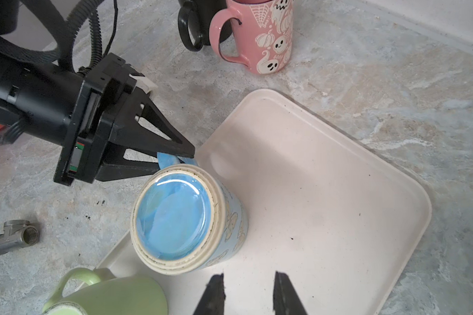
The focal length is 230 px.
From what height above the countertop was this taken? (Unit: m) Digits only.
0.301
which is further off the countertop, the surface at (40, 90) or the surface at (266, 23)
surface at (40, 90)
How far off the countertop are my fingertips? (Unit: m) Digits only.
0.195
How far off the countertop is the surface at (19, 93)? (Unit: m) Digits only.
0.185
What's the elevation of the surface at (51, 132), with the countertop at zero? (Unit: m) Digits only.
0.160
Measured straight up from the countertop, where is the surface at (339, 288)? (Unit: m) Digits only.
0.000
